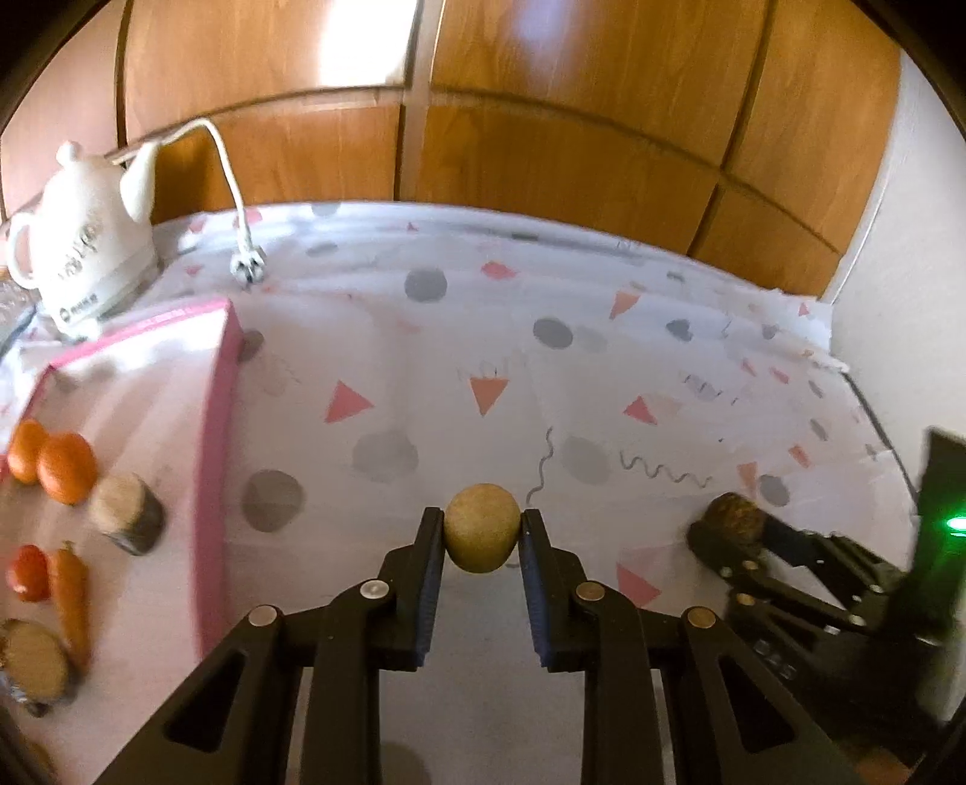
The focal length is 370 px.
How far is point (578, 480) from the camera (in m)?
0.184
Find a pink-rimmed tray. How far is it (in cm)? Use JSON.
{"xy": [172, 421], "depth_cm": 15.3}
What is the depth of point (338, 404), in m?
0.184
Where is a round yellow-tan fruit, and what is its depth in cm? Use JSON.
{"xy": [481, 522], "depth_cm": 10.7}
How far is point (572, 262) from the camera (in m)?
0.350
